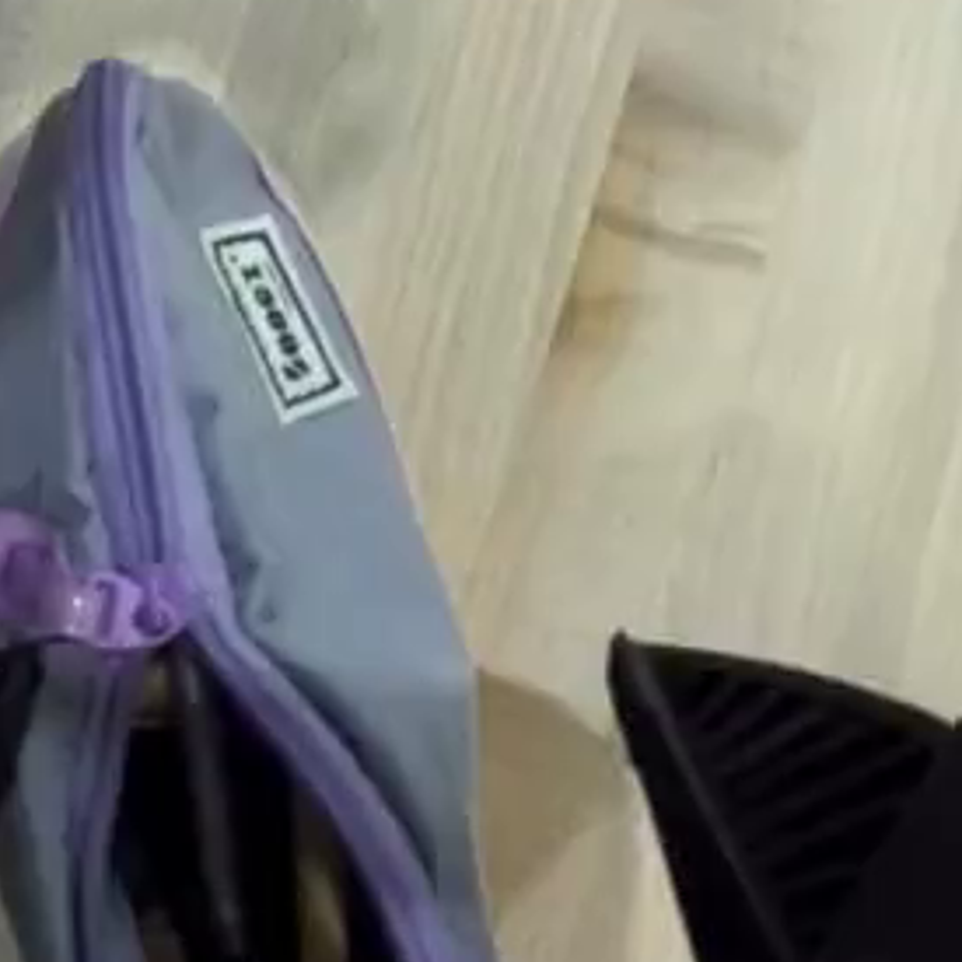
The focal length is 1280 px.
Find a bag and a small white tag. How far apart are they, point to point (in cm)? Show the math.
Bag: at (194, 547), depth ~ 20.4 cm
Small white tag: at (309, 383), depth ~ 23.4 cm
Offset in the image plane ~ 3.5 cm
Depth offset = 23.4 - 20.4 = 3.0 cm
Distance = sqrt(offset in the image plane**2 + depth offset**2) = sqrt(3.5**2 + 3.0**2) = 4.6 cm
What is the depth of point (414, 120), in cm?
30.4
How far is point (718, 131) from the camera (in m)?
0.316
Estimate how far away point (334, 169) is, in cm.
30.0
